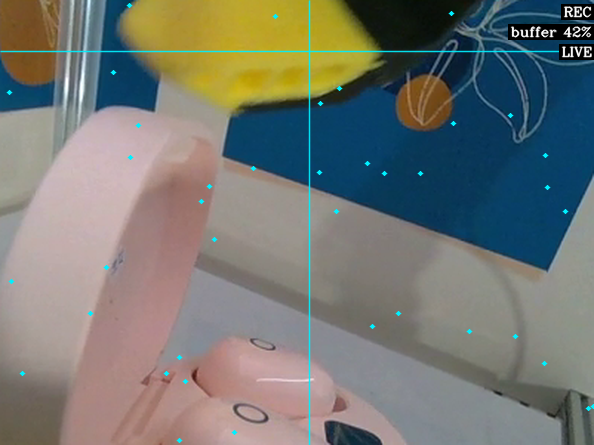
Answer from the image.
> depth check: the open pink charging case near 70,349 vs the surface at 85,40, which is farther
the surface at 85,40
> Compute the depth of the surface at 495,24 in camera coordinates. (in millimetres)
about 625 millimetres
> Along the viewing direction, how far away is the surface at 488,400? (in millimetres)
about 618 millimetres
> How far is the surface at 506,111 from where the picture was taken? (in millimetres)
about 639 millimetres
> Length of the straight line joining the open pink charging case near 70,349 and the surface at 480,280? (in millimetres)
about 688 millimetres
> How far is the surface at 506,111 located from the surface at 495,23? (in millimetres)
about 90 millimetres
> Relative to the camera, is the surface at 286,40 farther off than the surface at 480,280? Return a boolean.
false
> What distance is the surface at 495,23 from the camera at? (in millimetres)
about 625 millimetres
